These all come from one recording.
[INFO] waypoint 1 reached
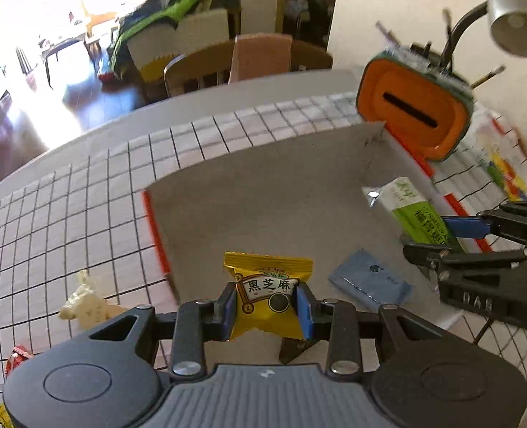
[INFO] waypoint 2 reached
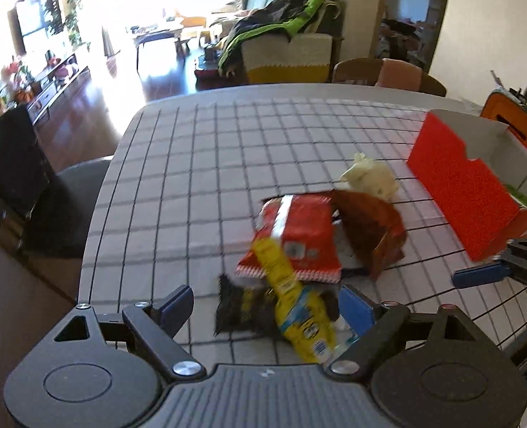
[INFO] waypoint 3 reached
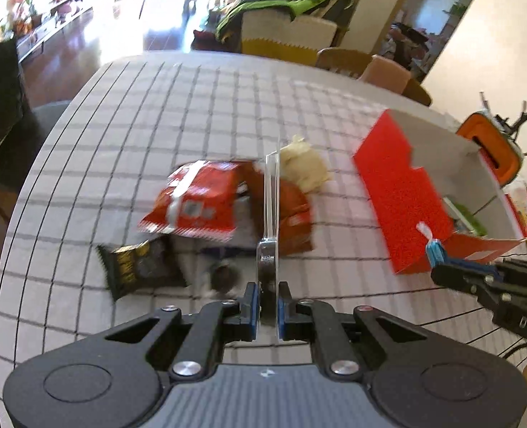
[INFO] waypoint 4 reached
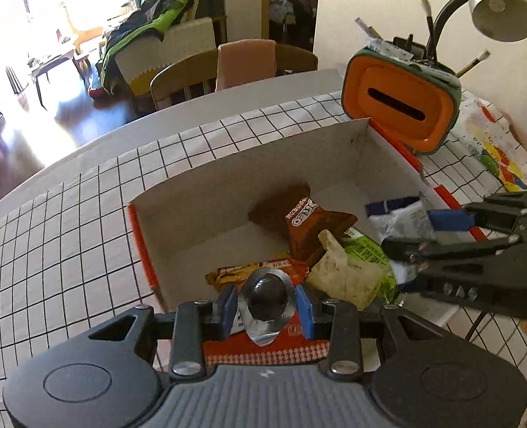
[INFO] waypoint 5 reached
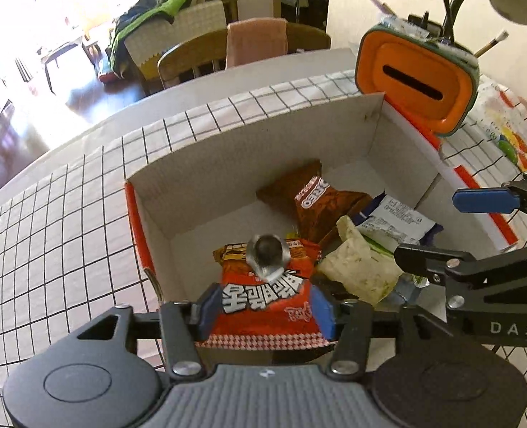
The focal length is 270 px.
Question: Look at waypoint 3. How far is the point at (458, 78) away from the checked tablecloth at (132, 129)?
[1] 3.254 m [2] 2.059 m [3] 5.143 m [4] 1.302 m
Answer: 4

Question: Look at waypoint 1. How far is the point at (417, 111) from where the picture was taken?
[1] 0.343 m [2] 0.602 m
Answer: 1

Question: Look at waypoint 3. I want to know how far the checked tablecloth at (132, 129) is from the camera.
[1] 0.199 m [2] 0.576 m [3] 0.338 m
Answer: 3

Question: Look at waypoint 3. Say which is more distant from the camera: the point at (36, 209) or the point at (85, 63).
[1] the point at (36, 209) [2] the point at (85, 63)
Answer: 2

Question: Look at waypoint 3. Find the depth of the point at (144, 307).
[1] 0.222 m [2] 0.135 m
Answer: 1

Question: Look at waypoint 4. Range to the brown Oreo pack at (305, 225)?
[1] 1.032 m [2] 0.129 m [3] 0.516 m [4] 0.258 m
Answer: 4

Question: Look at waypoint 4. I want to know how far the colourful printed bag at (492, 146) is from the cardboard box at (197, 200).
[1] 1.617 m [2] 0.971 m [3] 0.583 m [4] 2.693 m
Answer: 3

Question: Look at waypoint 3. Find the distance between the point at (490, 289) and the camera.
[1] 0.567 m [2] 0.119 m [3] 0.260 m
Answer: 2

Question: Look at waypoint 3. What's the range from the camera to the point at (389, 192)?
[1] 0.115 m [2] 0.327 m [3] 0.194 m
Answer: 2

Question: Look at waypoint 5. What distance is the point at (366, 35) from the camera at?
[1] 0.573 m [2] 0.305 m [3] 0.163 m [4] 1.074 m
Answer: 2

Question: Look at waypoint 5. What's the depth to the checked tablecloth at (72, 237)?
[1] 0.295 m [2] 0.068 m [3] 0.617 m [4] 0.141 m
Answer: 1

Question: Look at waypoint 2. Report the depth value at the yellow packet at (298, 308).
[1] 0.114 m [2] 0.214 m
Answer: 2

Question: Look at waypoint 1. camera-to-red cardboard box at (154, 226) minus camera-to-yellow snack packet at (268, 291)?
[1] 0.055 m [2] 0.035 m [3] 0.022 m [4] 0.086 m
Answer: 1

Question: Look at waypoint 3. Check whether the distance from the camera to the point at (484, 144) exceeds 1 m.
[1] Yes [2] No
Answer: 2

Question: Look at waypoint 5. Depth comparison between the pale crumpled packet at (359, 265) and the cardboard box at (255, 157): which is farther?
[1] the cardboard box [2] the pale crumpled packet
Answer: 1

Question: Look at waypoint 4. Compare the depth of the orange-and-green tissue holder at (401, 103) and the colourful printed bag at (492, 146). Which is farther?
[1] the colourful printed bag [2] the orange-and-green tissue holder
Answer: 1

